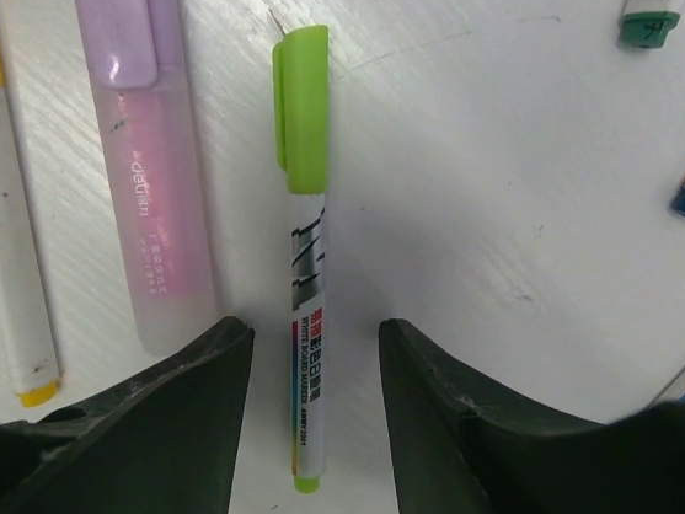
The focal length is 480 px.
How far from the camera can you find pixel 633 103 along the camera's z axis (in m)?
0.140

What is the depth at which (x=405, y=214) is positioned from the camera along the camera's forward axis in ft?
0.471

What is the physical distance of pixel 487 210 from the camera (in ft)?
0.477

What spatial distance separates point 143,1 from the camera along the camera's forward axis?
10.8 centimetres

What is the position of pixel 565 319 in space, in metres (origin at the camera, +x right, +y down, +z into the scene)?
(0.072, 0.020, 0.158)

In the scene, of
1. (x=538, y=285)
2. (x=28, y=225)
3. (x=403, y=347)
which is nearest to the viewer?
(x=403, y=347)

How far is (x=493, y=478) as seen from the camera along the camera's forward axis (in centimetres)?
5.5

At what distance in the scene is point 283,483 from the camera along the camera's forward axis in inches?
6.56

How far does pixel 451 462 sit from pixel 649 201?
11.9 cm

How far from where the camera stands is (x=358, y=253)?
146mm

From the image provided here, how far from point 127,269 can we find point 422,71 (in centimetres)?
9.8

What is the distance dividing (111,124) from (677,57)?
0.502 ft

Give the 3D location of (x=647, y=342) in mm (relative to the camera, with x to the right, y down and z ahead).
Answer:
(101, 28, 163)

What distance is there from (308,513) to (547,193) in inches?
5.34

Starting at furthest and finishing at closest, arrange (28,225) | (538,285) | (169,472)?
(538,285) > (28,225) > (169,472)

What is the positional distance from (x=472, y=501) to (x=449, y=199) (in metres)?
0.096

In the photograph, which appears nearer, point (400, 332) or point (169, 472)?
point (169, 472)

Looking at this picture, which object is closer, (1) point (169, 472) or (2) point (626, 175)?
(1) point (169, 472)

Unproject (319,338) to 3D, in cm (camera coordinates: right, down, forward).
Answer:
(-0.7, 2.4, 14.4)

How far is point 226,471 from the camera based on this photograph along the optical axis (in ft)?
0.375

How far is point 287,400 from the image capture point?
0.157 metres

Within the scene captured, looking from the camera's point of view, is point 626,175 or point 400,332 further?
point 626,175

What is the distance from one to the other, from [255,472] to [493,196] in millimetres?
121
